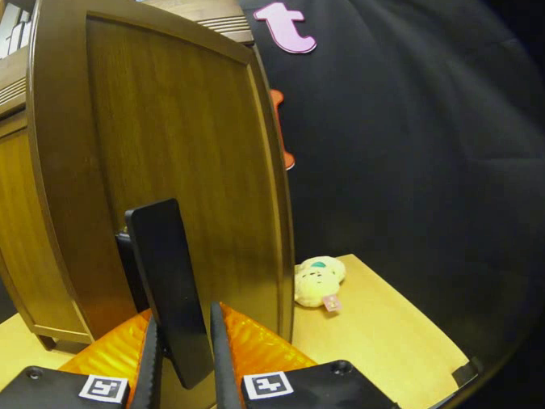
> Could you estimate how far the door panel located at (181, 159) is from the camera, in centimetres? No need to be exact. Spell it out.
seventeen centimetres
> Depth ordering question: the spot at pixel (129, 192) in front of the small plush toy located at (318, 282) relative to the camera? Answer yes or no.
yes
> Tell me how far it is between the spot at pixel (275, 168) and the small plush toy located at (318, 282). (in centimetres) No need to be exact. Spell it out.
forty-three centimetres
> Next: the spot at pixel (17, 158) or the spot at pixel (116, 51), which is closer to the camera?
the spot at pixel (116, 51)
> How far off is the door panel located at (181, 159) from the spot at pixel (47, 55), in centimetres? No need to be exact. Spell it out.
twelve centimetres
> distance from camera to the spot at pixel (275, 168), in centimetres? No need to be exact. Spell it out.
thirty centimetres
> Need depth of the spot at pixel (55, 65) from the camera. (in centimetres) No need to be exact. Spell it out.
eight centimetres
